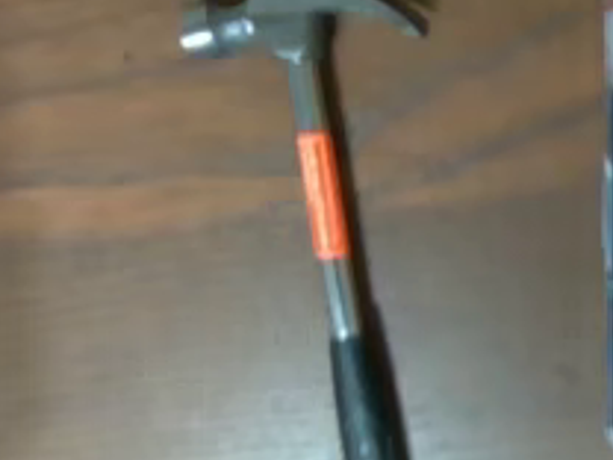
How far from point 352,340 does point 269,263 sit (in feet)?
0.116

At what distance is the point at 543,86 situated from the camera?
0.863ft

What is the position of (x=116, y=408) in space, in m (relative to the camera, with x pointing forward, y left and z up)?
(0.312, 0.057, -0.056)

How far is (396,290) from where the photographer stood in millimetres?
282

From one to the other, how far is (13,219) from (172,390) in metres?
0.071

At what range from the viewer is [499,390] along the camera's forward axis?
0.277 m

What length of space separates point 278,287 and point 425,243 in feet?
0.153

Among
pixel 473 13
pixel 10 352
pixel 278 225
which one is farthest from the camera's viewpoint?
pixel 10 352

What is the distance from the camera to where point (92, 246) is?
308mm

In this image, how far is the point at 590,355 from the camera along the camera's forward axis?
0.879 ft

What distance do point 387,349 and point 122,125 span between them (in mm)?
103

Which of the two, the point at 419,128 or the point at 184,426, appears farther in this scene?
the point at 184,426

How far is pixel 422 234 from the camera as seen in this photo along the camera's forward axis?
27.8cm

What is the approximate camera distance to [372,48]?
10.86 inches

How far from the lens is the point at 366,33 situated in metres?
0.276

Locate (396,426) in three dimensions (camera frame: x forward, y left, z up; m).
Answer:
(0.287, -0.027, -0.059)

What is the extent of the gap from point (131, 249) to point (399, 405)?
94 mm

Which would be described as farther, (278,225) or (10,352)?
(10,352)

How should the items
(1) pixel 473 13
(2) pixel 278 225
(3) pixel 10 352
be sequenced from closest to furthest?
(1) pixel 473 13, (2) pixel 278 225, (3) pixel 10 352

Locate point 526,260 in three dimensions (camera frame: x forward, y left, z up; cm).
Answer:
(27.0, -6.3, -0.9)

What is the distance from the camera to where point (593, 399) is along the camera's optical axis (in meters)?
0.269

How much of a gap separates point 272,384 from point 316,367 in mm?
15

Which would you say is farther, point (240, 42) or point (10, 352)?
point (10, 352)
